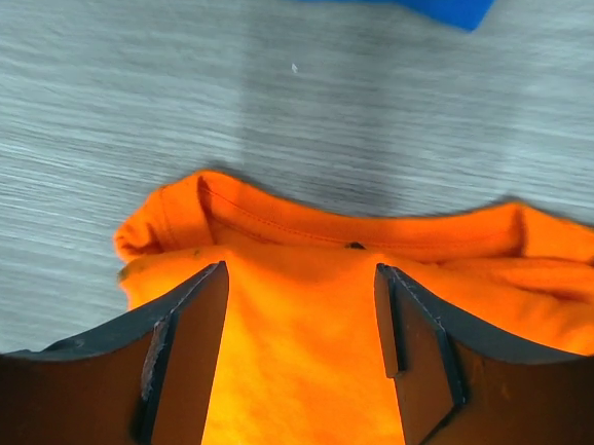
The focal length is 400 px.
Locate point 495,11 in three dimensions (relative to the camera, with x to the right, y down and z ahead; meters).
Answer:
(0.075, -0.079, 0.148)

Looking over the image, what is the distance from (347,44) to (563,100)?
0.087 metres

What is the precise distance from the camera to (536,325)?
15.2 centimetres

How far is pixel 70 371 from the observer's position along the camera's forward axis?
0.175 feet

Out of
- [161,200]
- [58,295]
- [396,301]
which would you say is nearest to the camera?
[396,301]

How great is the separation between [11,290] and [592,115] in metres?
0.302

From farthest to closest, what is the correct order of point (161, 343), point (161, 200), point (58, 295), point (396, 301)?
point (58, 295), point (161, 200), point (396, 301), point (161, 343)

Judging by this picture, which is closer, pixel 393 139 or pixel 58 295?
pixel 393 139

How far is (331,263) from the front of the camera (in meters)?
0.164

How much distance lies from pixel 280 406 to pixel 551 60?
182mm

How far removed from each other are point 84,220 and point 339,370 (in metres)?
0.148

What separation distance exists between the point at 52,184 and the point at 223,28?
0.119 meters

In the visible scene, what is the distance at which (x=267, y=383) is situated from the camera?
0.181m

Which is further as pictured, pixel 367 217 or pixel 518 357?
pixel 367 217

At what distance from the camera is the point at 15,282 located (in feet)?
0.757

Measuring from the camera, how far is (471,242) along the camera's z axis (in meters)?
0.172

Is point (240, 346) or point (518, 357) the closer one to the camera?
point (518, 357)

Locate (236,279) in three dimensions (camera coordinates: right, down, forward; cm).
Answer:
(-2.5, 2.3, 16.6)

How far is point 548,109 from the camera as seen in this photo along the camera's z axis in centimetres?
15.5

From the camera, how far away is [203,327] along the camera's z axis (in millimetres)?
116

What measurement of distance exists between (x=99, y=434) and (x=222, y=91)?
0.145 m

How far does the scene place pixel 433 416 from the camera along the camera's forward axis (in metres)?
0.085

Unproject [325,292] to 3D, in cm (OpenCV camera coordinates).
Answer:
(1.2, 2.8, 16.3)
